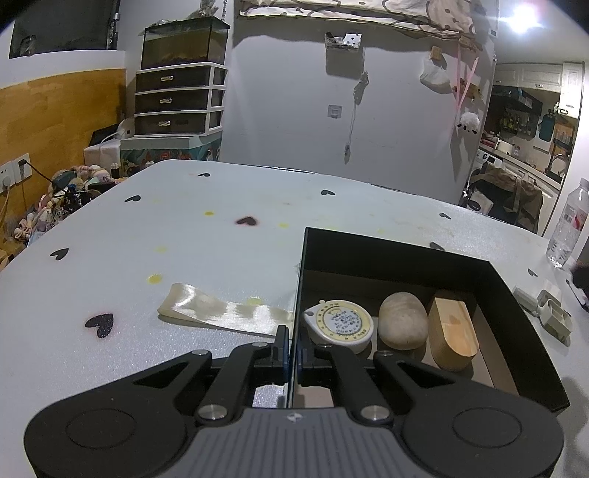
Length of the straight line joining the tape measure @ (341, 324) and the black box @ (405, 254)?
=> Approx. 0.089 m
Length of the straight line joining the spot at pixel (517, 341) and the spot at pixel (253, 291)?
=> Approx. 0.249 m
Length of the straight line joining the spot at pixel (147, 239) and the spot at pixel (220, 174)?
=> Approx. 0.269 m
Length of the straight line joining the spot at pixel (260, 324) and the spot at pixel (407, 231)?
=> Approx. 0.302 m
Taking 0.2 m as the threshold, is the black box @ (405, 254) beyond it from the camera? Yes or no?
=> Yes
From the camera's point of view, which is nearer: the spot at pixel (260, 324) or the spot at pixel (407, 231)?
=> The spot at pixel (260, 324)
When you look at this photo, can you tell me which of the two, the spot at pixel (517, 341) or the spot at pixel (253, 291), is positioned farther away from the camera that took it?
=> The spot at pixel (253, 291)
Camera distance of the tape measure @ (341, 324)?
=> Approx. 0.212 m
